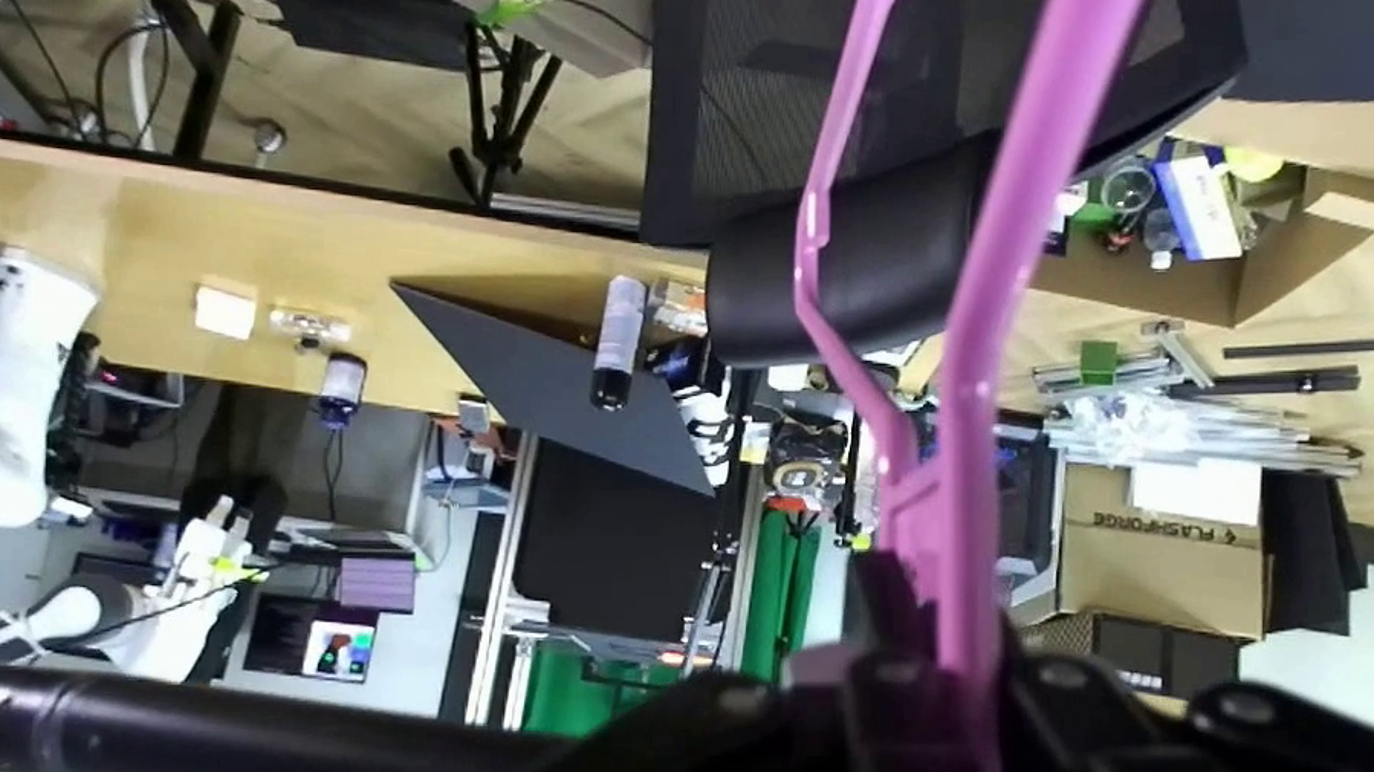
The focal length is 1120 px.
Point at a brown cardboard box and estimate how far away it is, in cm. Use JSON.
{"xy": [1160, 569], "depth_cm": 372.4}
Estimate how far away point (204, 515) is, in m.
1.654
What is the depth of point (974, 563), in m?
0.139
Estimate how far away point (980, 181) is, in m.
0.753
